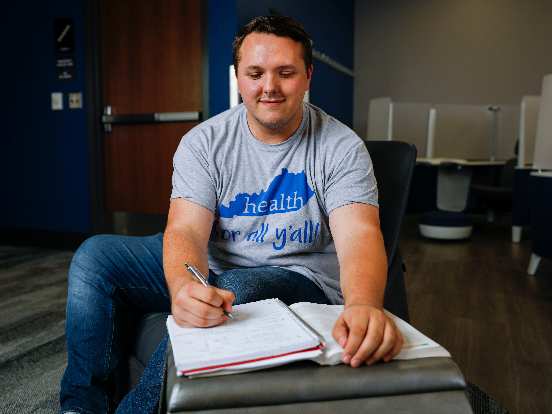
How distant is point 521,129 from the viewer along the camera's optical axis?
389 centimetres

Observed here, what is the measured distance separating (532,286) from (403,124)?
2.35 metres

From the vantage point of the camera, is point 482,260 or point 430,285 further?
point 482,260

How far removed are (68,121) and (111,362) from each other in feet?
8.91

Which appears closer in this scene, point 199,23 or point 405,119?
point 199,23

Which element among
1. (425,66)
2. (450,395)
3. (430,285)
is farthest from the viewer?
(425,66)

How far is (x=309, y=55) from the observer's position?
1.08m

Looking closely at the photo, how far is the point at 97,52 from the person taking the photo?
314 cm

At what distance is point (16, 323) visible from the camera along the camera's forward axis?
6.25ft

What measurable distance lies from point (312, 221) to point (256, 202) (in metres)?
0.14

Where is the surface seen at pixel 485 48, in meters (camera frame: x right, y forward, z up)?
(2.60, 5.60, 1.97)

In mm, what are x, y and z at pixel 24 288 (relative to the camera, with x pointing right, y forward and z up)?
(-1379, 2408, -447)

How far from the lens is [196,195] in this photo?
1.06 meters

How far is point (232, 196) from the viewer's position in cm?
109

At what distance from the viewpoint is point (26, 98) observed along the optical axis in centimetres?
334

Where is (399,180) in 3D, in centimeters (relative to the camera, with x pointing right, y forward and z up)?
(34, 122, 7)

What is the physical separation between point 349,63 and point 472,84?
1574mm

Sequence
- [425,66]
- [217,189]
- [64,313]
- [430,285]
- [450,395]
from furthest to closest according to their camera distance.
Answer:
[425,66] → [430,285] → [64,313] → [217,189] → [450,395]

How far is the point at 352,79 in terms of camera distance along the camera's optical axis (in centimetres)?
626

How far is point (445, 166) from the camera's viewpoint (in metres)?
4.35

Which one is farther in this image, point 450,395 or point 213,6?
point 213,6

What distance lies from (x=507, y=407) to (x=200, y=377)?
45.2 inches

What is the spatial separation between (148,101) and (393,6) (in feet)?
13.8
